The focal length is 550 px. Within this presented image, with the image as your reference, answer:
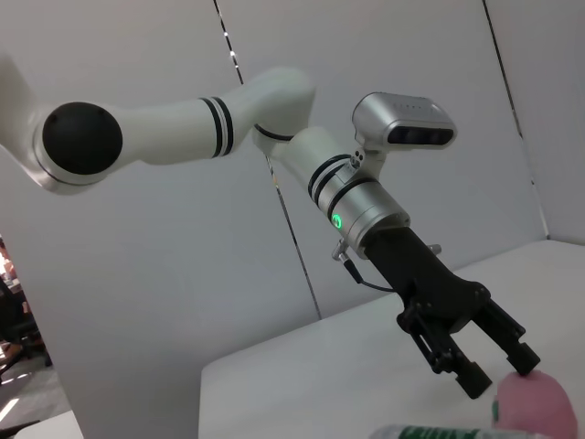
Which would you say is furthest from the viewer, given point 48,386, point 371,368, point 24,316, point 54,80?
point 24,316

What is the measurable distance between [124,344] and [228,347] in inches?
6.28

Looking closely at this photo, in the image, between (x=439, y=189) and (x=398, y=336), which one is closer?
(x=398, y=336)

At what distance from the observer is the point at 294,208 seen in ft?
2.880

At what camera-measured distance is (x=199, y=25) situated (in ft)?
2.669

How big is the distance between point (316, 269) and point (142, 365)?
1.028 feet

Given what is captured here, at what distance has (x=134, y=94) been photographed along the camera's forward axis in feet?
2.677

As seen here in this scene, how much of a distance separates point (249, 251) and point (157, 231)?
0.145 metres

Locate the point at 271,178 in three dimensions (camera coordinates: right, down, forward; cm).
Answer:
(-4.2, -6.5, 86.2)

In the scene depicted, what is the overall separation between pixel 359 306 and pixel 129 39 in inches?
20.95

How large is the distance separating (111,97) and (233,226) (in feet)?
0.854

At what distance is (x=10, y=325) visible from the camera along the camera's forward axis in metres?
3.963

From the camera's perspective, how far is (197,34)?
2.675ft

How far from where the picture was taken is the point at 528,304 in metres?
0.689

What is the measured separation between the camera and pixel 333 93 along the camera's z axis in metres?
0.855

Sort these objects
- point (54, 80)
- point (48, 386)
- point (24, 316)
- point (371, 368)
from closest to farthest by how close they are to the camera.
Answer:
point (371, 368)
point (54, 80)
point (48, 386)
point (24, 316)

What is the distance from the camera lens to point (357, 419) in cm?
54.9

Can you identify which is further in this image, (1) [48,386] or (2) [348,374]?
(1) [48,386]

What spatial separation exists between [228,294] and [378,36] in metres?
0.462

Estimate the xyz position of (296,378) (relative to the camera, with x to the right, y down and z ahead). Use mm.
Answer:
(-3, 197, 696)

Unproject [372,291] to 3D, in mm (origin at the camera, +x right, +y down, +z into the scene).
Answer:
(121, 116, 910)

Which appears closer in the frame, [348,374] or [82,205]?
[348,374]

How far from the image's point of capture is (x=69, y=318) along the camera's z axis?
0.853 m
